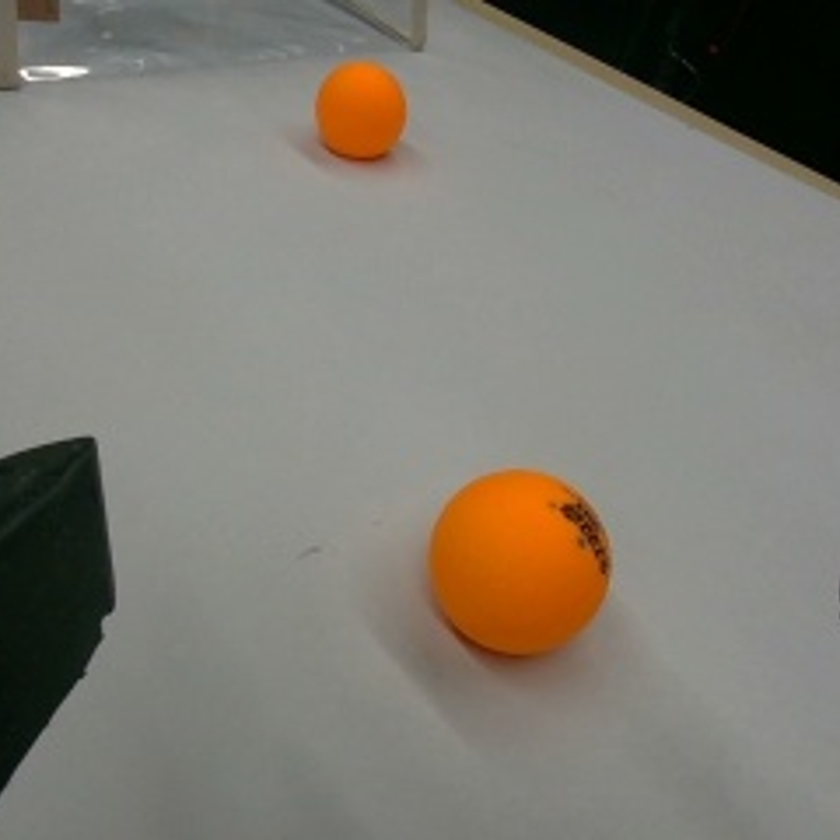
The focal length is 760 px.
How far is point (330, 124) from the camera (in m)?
0.326
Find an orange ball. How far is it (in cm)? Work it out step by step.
Location: (358, 103)
Opposite edges: (360, 61), (360, 159)
Size in pixels = 159 - 61 = 98 px
Actual size ≈ 4.0 cm
Depth = focal length × actual size / size in pixels = 760 × 4.0 / 98 = 31.0 cm
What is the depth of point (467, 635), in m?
0.177
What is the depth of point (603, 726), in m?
0.167
